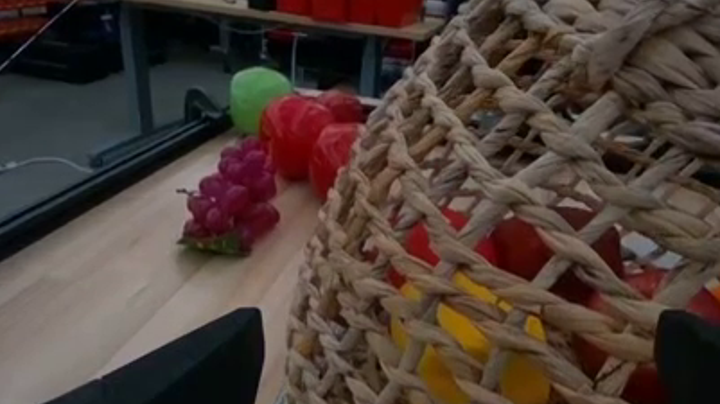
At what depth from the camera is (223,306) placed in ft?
1.263

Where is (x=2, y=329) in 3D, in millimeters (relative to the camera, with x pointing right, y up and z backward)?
(-209, -76, -357)

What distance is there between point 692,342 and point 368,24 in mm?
2048

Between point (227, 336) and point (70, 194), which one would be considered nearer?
point (227, 336)

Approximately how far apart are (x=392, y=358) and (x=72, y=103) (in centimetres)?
390.0

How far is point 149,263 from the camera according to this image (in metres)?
0.433

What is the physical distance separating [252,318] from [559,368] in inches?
3.10

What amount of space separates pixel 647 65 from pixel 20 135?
3.486 m

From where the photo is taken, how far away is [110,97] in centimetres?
378.5

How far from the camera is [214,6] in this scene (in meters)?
2.160

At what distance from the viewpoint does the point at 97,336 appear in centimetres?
35.2

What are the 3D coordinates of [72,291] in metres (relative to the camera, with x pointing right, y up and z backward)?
(-0.186, -0.059, -0.395)

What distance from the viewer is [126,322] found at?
1.200ft

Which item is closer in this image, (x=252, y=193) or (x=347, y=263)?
(x=347, y=263)

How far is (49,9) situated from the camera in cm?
410.7

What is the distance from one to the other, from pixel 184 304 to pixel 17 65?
434.1cm

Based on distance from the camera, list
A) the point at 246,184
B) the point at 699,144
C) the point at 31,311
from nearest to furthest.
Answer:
1. the point at 699,144
2. the point at 31,311
3. the point at 246,184

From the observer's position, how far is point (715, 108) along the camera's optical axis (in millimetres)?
124

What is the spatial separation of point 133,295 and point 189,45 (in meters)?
4.142

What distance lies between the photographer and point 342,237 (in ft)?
0.687

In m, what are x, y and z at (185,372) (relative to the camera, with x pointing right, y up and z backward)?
(-0.023, -0.023, -0.079)

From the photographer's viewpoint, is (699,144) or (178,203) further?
(178,203)

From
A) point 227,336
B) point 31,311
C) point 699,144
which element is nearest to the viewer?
point 227,336
